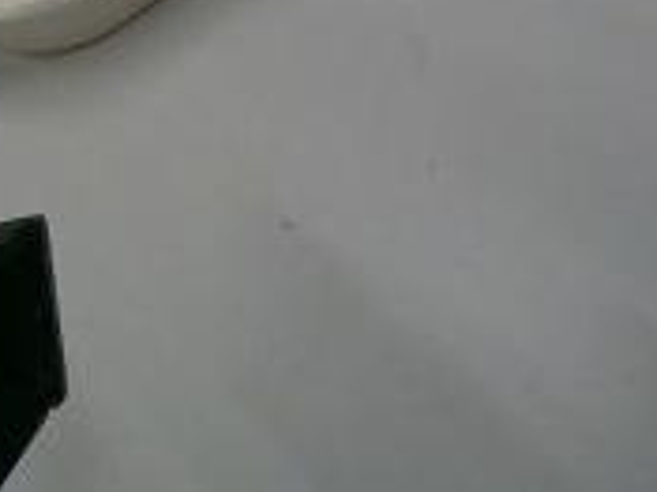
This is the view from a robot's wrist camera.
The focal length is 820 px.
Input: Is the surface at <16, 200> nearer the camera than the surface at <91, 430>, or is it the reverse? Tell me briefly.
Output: That would be the surface at <91, 430>.
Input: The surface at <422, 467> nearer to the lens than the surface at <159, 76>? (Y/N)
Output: Y
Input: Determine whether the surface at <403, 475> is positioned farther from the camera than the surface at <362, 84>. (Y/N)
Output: N
